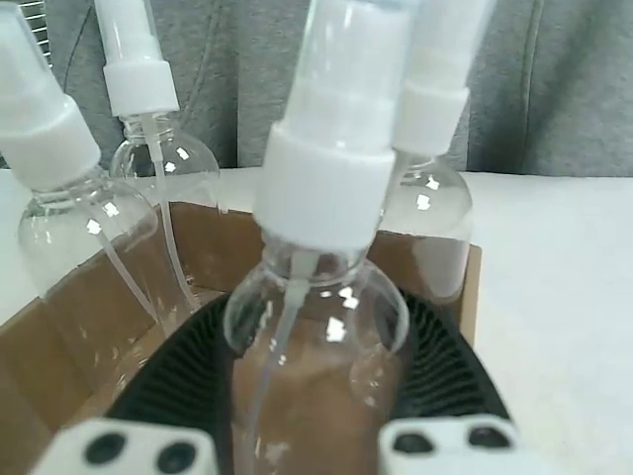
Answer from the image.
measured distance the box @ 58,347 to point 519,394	7.2 in.
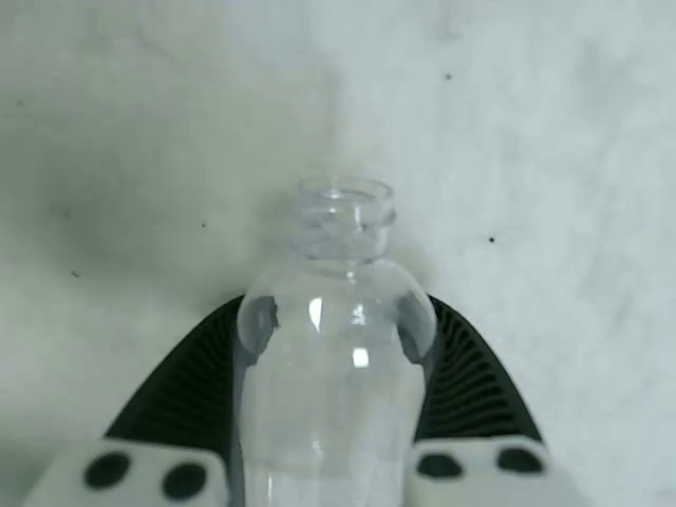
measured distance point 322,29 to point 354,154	1.1 in.
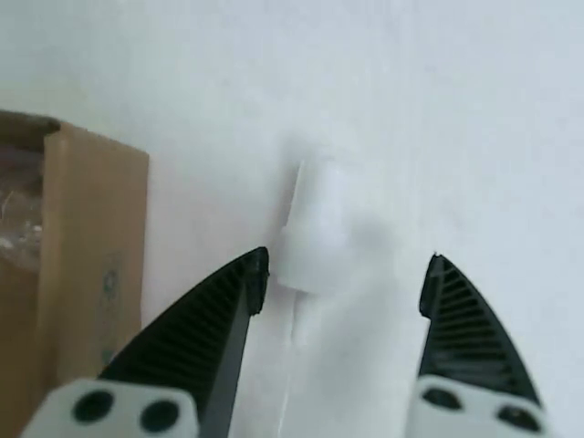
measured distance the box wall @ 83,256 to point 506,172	5.9 in.
